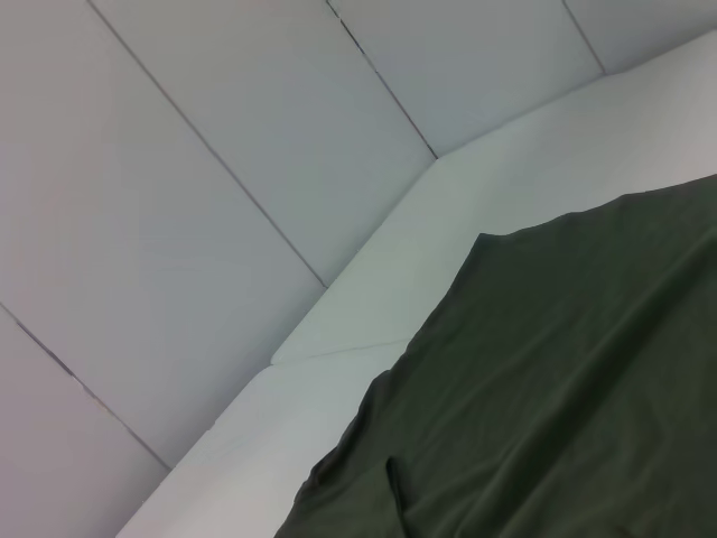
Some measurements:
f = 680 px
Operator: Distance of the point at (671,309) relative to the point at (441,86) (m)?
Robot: 0.917 m.
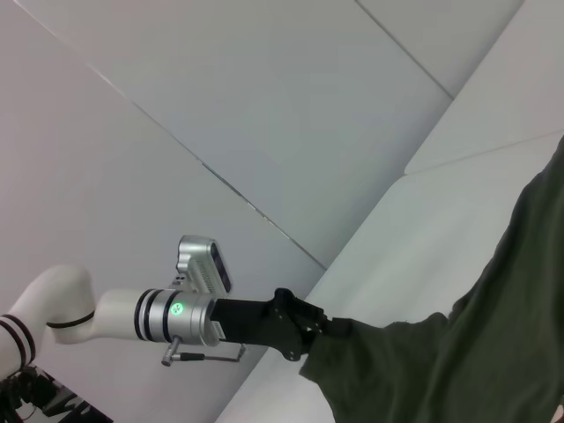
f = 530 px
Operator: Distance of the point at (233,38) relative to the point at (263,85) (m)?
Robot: 0.095 m.
